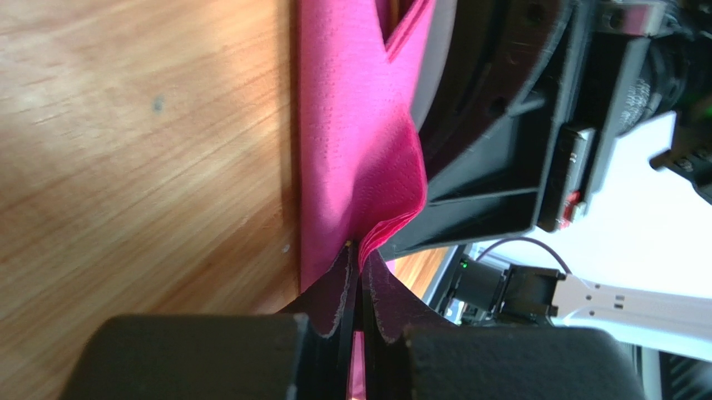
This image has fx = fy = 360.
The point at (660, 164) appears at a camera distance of 19.1 cm.
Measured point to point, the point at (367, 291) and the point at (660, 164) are 19.2 cm apart.
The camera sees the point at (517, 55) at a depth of 12.7 cm.
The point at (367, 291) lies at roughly 9.2 cm from the camera.
